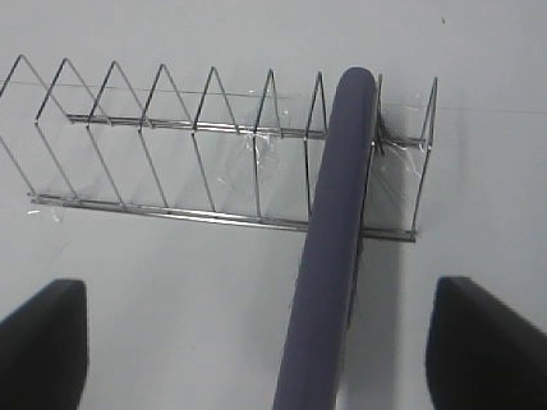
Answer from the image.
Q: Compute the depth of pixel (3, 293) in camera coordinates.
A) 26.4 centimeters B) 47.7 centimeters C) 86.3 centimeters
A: B
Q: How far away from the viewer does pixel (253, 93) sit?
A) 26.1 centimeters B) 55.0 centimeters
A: B
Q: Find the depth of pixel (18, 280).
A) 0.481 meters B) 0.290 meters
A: A
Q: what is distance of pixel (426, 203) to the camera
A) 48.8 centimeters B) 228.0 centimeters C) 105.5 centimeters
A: A
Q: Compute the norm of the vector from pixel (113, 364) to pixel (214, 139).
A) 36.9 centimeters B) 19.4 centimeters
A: B
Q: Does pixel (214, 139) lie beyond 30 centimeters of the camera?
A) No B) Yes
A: B
